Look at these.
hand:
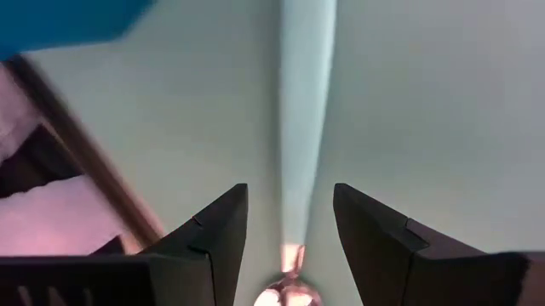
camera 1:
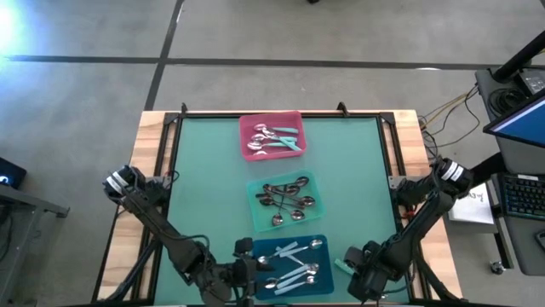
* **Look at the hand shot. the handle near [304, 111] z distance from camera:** 0.115 metres.
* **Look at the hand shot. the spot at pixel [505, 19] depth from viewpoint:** 0.093 metres.
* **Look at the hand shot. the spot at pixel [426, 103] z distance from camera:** 0.108 metres.
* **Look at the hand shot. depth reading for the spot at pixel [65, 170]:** 0.159 metres.
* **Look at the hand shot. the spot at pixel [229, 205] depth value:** 0.083 metres.
